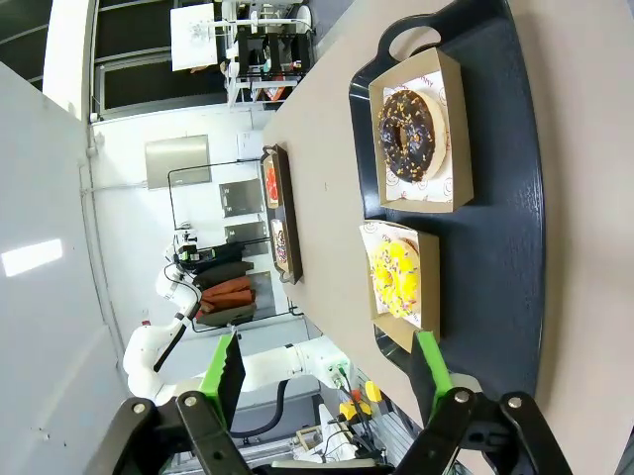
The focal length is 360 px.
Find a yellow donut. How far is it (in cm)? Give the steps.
Location: (394, 262)
Opposite edges: (395, 240), (395, 316)
Span in pixels = 316 - 240 = 76 px
Physical span: about 8.8 cm
Depth = focal length * physical span / span in pixels = 360 * 8.8 / 76 = 41.7 cm
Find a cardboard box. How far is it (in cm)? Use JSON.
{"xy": [430, 61], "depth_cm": 28.2}
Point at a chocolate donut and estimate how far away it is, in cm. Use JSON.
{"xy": [412, 123], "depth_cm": 31.8}
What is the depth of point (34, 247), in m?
2.318
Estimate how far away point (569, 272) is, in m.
0.218
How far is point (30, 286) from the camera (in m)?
2.162
